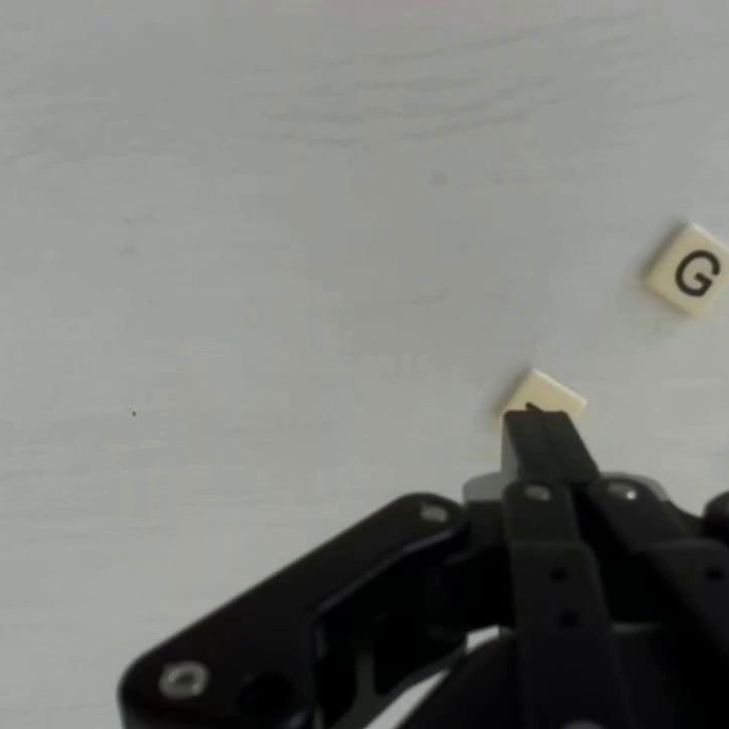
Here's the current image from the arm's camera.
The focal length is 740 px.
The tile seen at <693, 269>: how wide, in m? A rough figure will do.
0.02 metres.
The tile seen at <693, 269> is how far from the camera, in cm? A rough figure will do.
19 centimetres.
